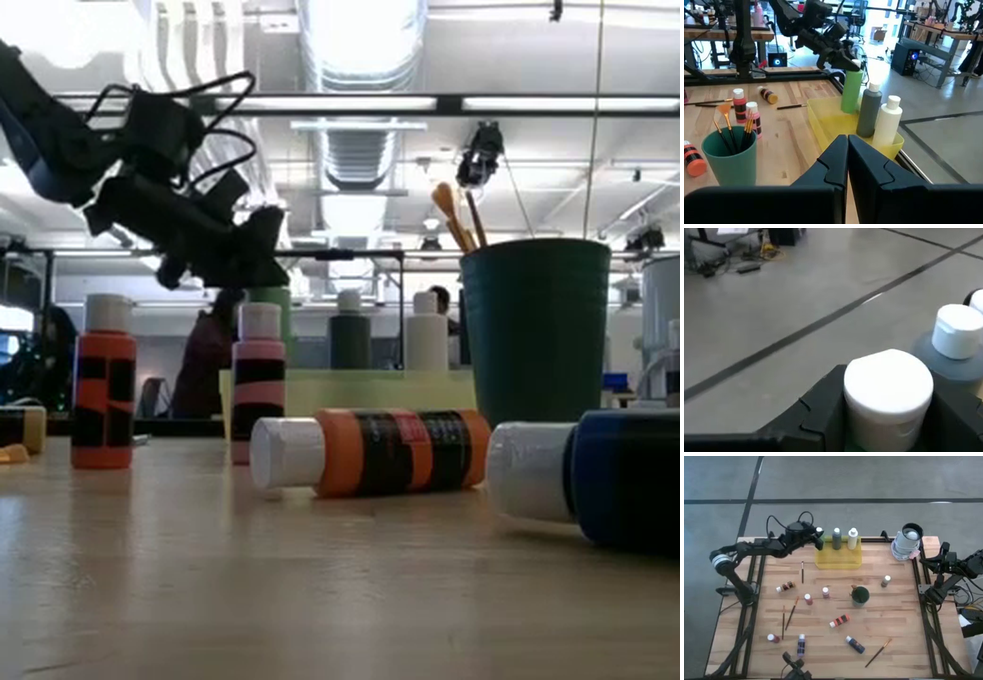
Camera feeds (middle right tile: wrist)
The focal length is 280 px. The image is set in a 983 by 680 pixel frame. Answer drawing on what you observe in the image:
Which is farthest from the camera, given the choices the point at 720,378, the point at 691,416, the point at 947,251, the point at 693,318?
the point at 947,251

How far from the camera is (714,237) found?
9.078 ft

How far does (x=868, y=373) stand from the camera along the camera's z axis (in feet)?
0.27

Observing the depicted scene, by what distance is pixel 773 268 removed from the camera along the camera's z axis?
2.47 m

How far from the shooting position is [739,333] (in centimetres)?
179.1

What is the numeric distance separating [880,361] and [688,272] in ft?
8.99

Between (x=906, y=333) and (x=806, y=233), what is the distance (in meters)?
1.97

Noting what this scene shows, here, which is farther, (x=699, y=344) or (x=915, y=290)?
(x=915, y=290)

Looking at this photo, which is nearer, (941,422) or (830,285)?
(941,422)

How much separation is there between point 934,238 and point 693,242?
98.23 inches

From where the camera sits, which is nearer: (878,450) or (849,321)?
(878,450)

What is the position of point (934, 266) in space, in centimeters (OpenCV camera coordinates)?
(91.8, -66.8, 241.2)

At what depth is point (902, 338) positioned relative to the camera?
5.499 ft

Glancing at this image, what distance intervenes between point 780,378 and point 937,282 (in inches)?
59.33

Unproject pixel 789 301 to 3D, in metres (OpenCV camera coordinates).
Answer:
(-0.315, -0.284, 2.043)

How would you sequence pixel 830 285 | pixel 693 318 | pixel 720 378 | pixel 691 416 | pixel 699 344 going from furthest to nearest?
pixel 830 285 > pixel 693 318 > pixel 699 344 > pixel 720 378 > pixel 691 416

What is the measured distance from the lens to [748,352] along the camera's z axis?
1646 millimetres

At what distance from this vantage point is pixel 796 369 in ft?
5.00

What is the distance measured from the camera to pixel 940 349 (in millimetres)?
163

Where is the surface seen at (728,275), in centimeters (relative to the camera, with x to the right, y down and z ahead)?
(-88.5, -55.3, 239.1)

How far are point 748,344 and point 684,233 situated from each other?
1.31 metres

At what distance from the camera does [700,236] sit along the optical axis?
2.70m

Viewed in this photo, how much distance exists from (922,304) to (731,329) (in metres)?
1.32
